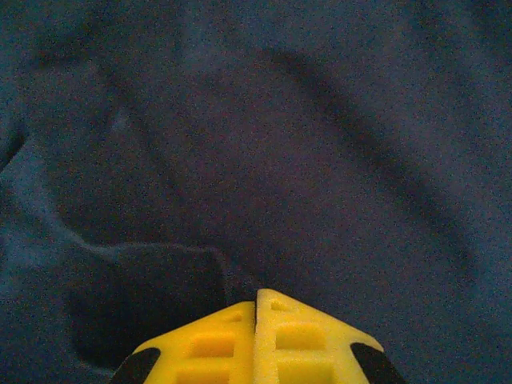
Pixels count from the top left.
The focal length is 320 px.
how far to strafe and how far to raise or lower to aim at the navy garment @ (203, 152)
Measure in millimeters. Count right and down as positive.
-26, -24
How much farther forward along the gripper's axis is the navy garment @ (203, 152) than the fingertips? Measure in millimeters.
75
